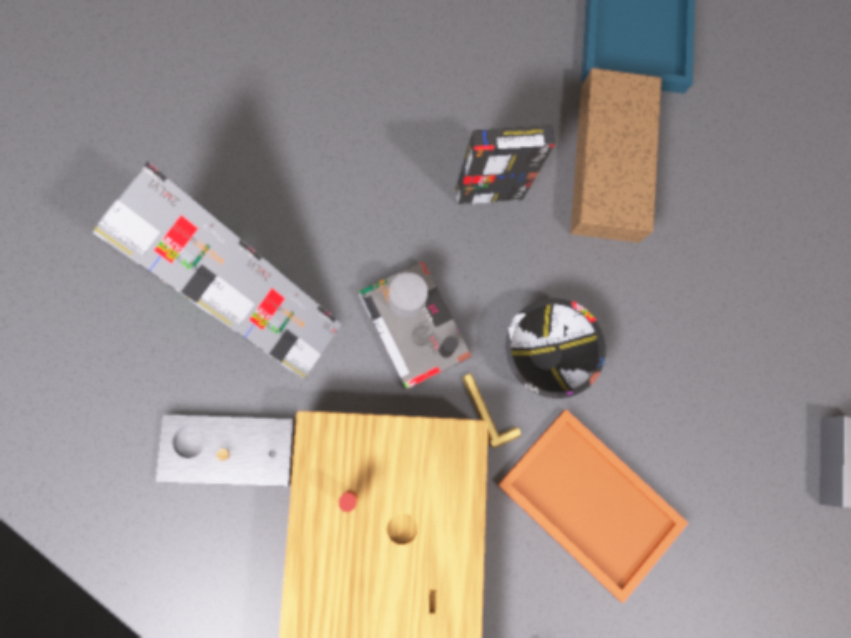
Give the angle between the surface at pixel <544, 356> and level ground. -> 1 deg
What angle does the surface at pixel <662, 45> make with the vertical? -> 90 deg
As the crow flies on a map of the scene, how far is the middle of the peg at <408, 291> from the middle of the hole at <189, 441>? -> 21.0 cm
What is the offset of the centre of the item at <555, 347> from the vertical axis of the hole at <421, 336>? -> 10.9 cm
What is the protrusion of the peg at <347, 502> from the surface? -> 4.2 cm
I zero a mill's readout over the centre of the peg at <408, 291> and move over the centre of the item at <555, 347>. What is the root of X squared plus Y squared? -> 12.8 cm
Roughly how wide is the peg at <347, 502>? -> 1.3 cm
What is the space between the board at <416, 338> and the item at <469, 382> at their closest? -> 1.2 cm
